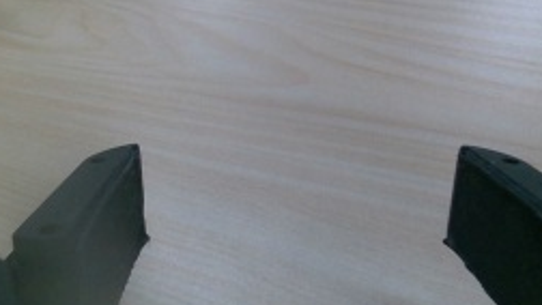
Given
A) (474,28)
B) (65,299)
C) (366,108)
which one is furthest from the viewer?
(474,28)

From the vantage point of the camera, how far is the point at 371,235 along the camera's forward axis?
14.7 centimetres

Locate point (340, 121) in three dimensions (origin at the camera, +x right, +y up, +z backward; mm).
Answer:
(26, 12, -173)

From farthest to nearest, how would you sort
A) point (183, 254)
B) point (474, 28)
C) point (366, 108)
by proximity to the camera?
point (474, 28) > point (366, 108) > point (183, 254)

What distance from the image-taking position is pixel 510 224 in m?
0.082

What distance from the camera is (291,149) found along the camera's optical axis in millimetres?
168

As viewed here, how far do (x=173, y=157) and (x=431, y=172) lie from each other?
3.54 inches

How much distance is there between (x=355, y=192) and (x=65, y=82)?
13.0cm

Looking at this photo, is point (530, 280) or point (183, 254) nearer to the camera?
point (530, 280)

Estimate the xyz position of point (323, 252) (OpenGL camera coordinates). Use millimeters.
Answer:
(16, -31, -145)

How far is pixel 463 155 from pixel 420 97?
0.286 ft

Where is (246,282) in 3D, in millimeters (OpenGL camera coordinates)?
(-8, -39, -141)

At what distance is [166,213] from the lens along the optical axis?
156 mm

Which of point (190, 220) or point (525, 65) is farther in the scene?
point (525, 65)

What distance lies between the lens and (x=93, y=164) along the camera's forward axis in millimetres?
90

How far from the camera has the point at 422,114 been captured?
173mm

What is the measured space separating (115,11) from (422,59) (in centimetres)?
14.3

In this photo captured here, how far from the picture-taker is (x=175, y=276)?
0.144 m

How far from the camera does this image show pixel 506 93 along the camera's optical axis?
0.176m

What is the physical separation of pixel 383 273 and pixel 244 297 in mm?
42

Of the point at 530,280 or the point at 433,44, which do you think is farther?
the point at 433,44

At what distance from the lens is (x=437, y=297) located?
135 millimetres
